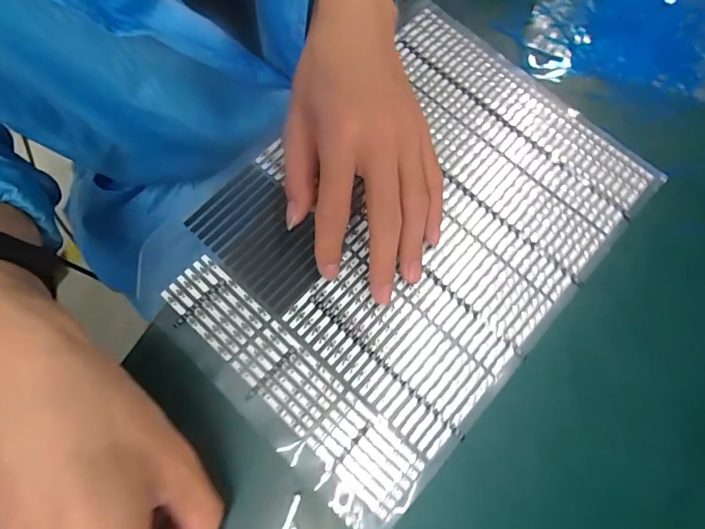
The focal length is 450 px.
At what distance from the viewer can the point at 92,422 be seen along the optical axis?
201 millimetres

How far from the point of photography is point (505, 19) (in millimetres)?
351

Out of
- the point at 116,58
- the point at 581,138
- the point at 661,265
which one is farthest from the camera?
the point at 661,265

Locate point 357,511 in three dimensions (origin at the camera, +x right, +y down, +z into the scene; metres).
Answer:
(0.003, 0.137, 0.256)

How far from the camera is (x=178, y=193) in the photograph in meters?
0.43

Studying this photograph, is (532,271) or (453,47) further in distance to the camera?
(453,47)

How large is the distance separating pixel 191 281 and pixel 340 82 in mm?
153

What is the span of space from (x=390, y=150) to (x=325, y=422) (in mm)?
163

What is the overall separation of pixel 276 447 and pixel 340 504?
0.05 metres

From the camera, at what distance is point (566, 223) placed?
29.8 centimetres

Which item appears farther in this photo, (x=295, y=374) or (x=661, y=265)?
(x=661, y=265)

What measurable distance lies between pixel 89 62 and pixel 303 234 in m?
0.15

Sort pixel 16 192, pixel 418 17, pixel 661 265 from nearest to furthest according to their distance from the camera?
pixel 16 192 → pixel 418 17 → pixel 661 265

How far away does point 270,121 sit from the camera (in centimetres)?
35.6

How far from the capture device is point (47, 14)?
8.66 inches

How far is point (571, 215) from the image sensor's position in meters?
0.30

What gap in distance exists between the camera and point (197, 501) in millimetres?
229

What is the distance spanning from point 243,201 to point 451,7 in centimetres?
22.8

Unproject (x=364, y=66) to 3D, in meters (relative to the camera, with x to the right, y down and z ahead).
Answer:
(0.008, -0.119, 0.266)

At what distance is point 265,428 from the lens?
269 millimetres

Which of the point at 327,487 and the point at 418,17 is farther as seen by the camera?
the point at 418,17

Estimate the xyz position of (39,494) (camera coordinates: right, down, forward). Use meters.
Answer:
(-0.121, 0.089, 0.187)
